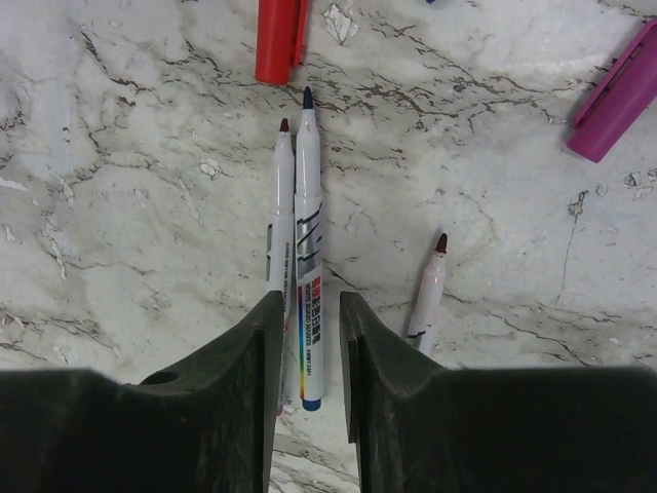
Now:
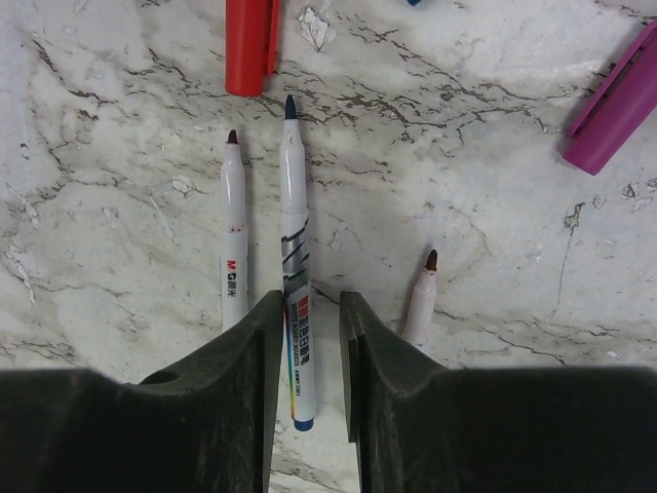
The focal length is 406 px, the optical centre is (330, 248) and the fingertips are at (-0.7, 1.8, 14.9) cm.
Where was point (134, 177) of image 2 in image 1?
[166, 160]
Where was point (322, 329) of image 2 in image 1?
[334, 309]
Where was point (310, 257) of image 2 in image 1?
[323, 240]
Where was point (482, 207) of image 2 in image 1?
[491, 194]
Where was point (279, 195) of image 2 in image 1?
[295, 179]
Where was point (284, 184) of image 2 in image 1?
[300, 169]
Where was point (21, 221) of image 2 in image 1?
[58, 200]
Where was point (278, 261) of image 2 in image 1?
[293, 243]
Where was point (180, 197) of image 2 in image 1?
[207, 180]
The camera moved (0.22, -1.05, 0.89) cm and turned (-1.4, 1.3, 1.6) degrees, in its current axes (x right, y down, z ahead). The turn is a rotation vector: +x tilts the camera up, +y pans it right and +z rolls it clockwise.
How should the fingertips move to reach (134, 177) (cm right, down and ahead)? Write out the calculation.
In image 1: (166, 160)
Lens distortion: small
With the camera's turn undone = (166, 160) rotated by (1.4, -1.3, -1.6) degrees = (152, 153)
Parallax in y = 153 - 177 = -24 px
Pixels from centre = 153 - 248 = -95 px
Depth = (focal length × move down - pixels from centre × move ahead) / parallax = (406 × (-1.05) - (-95) × 0.89) / (-24) = (-426.3 - (-84.55)) / (-24) = -341.75 / (-24) = 14.2 cm
Right of the camera = (x - centre x) × depth / focal length = (134 - 330) × 14.2 / 406 = -6.9 cm
Down from the camera = (y - centre y) × depth / focal length = (177 - 248) × 14.2 / 406 = -2.5 cm
From the fingertips = (right, down, depth) - fingertips = (-6.9, -2.5, 14.2) - (-0.7, 1.8, 14.9) = (-6.2, -4.3, -0.7) cm
Would the fingertips close on that exact spot? no
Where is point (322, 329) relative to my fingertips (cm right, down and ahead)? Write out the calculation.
In image 1: (334, 309)
Lens distortion: small
With the camera's turn undone = (334, 309) rotated by (1.4, -1.3, -1.6) degrees = (326, 299)
Parallax in y = 299 - 329 = -30 px
Pixels from centre = 299 - 248 = 51 px
Depth = (focal length × move down - pixels from centre × move ahead) / parallax = (406 × (-1.05) - 51 × 0.89) / (-30) = (-426.3 - 45.39) / (-30) = -471.69 / (-30) = 15.7 cm
Right of the camera = (x - centre x) × depth / focal length = (322 - 330) × 15.7 / 406 = -0.3 cm
Down from the camera = (y - centre y) × depth / focal length = (329 - 248) × 15.7 / 406 = 3.1 cm
From the fingertips = (right, down, depth) - fingertips = (-0.3, 3.1, 15.7) - (-0.7, 1.8, 14.9) = (0.4, 1.3, 0.8) cm
Would the fingertips close on that exact spot? maybe
